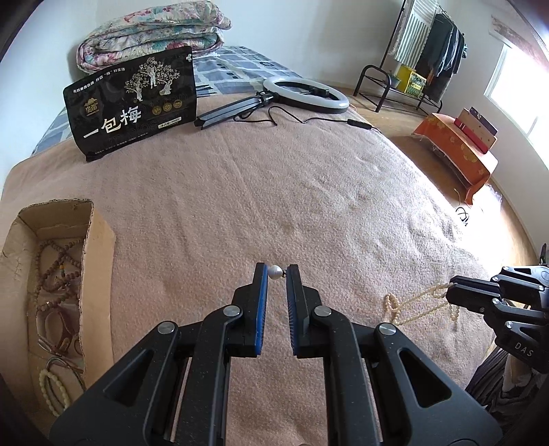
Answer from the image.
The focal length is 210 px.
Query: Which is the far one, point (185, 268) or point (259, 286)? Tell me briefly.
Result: Looks like point (185, 268).
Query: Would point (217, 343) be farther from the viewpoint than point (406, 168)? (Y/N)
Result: N
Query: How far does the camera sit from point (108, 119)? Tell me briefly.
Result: About 24.0 cm.
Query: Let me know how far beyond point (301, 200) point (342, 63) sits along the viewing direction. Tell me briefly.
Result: Estimated 129.1 cm.
